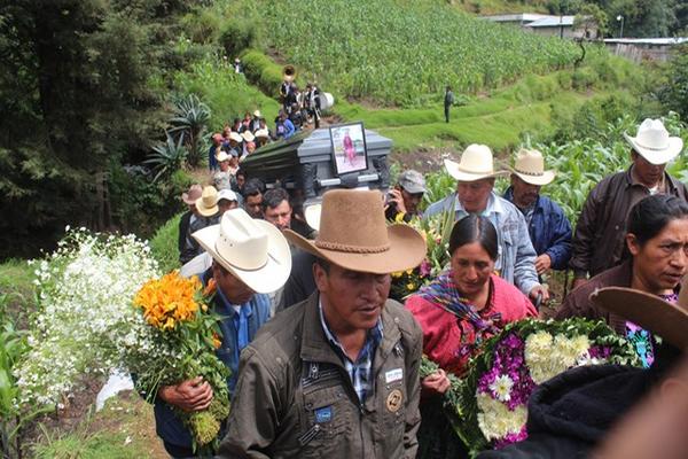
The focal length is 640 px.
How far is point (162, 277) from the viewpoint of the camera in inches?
120

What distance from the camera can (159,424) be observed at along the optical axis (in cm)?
312

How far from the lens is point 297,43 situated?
33156 millimetres

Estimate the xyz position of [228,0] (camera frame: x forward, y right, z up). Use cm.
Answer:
(3625, -657, 1304)

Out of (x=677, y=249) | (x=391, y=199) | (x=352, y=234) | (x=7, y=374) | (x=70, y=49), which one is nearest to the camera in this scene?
(x=352, y=234)

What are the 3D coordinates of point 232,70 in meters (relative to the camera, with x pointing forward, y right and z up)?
(26.88, -4.73, 6.71)

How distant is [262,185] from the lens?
6.04 m

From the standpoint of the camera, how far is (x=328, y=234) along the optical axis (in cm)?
244

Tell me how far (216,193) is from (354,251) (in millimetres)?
4392

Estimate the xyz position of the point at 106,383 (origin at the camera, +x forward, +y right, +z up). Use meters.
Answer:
(5.51, -2.06, -1.34)

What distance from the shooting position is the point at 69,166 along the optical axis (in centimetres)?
1338

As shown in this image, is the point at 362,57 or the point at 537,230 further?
the point at 362,57

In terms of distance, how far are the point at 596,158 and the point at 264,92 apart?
64.2ft

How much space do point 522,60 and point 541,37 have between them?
1447cm

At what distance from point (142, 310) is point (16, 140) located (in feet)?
40.2

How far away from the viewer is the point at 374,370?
242 cm

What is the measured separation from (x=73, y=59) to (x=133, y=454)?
11.4 metres

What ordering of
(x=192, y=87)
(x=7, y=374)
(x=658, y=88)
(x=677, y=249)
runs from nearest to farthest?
(x=677, y=249) < (x=7, y=374) < (x=658, y=88) < (x=192, y=87)

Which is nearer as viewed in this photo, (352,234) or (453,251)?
(352,234)

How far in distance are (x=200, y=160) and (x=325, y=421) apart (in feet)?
58.6

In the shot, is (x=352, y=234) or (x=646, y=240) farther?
(x=646, y=240)

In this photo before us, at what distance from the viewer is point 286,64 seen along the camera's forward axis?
3045 centimetres

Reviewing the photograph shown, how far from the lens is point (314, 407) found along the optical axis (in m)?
2.26
